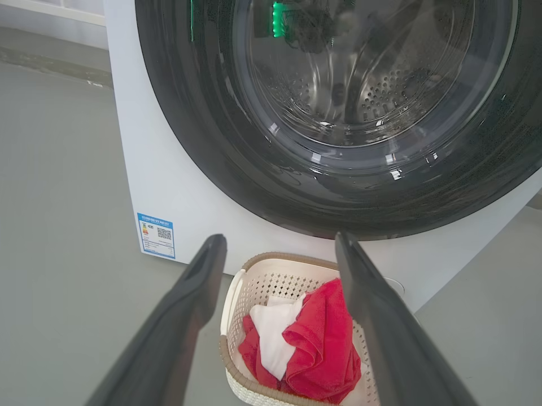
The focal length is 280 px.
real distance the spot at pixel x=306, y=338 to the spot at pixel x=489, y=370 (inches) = 19
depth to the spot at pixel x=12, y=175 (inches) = 30
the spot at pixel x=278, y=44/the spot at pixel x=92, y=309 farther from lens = spot at pixel x=92, y=309
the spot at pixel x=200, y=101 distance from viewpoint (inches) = 14
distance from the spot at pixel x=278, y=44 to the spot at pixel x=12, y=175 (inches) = 33
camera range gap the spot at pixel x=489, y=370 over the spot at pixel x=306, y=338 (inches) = 5
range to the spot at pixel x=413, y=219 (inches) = 15
